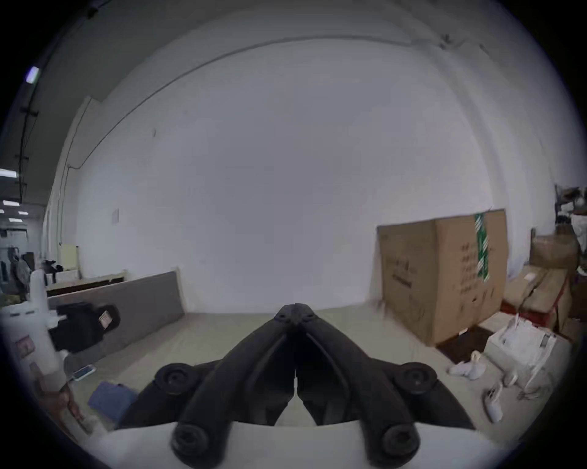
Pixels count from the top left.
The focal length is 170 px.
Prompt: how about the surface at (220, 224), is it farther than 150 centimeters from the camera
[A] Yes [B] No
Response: B

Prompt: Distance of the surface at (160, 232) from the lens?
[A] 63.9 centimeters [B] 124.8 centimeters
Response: B

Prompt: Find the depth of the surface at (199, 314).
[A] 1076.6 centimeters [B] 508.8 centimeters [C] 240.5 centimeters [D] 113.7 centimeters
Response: D

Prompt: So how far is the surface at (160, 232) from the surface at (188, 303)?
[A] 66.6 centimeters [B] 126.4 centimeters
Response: A

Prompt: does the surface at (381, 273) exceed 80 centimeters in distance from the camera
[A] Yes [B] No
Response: A

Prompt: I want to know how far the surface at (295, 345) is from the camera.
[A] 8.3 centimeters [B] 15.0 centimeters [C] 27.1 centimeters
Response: A

